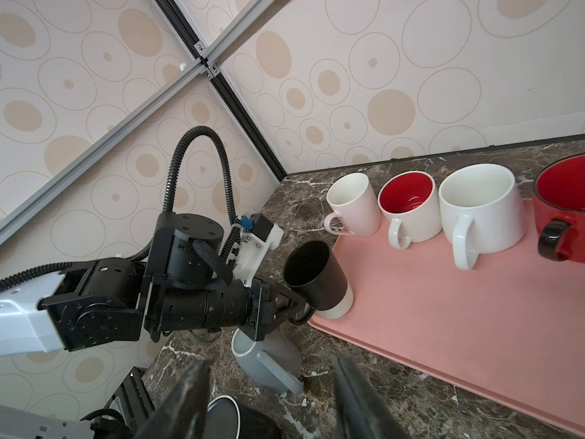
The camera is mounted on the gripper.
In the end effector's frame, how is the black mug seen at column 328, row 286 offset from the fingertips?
Right: 0.088 meters, down: 0.159 meters, forward: 0.236 meters.
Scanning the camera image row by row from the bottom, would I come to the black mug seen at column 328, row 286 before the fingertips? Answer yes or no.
No.
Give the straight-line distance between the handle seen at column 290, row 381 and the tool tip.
0.305 meters.
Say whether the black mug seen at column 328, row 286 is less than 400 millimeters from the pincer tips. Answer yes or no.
yes
